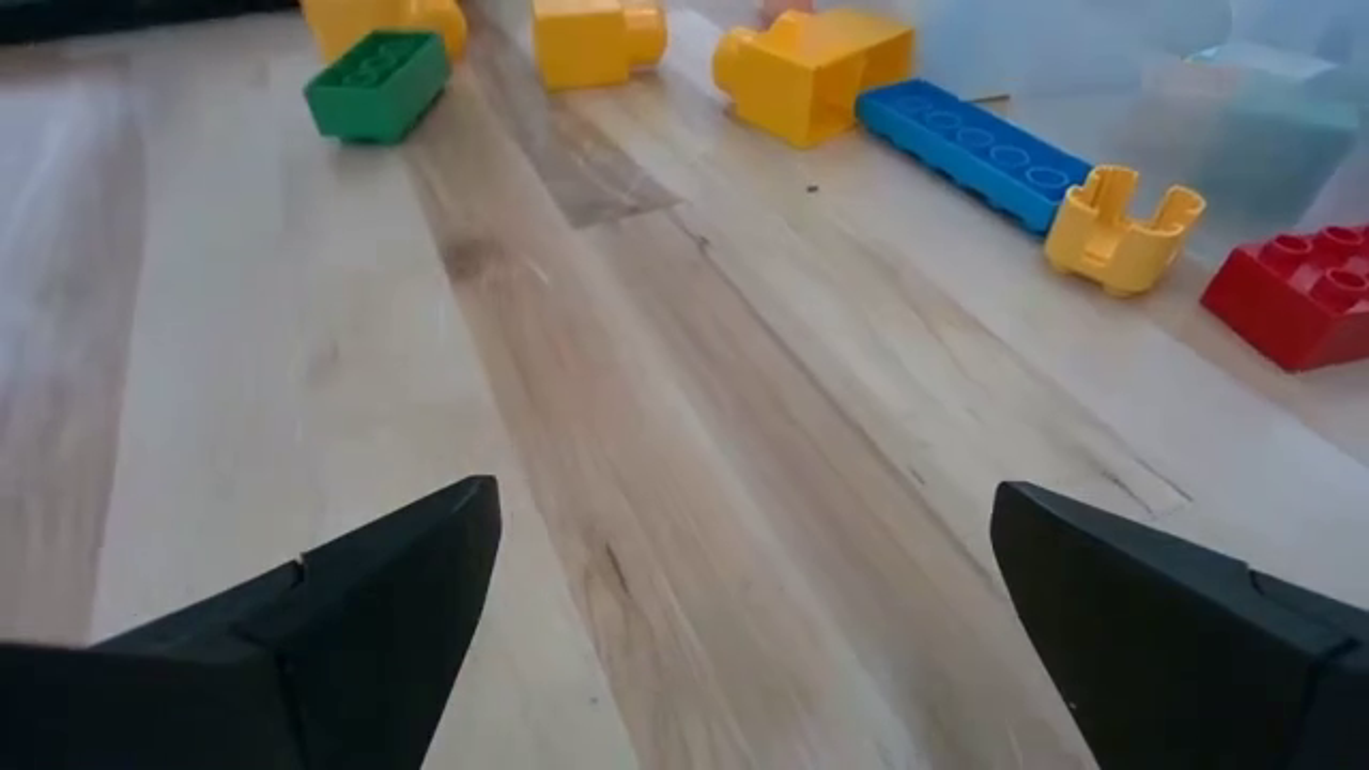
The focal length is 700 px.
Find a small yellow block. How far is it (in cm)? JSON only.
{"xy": [1119, 249], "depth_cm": 19.6}
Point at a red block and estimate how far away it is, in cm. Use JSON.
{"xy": [1286, 291], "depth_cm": 17.9}
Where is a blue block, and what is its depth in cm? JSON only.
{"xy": [963, 140], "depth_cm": 24.8}
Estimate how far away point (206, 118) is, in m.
0.30
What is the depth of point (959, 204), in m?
0.24
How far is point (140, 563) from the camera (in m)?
0.15
